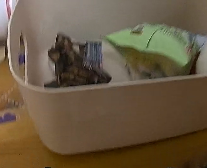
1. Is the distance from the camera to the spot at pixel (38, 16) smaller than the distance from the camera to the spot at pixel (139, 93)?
nope
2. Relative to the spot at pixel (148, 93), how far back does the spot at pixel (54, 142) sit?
around 0.044 metres
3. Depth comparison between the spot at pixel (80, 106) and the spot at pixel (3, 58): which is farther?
the spot at pixel (3, 58)
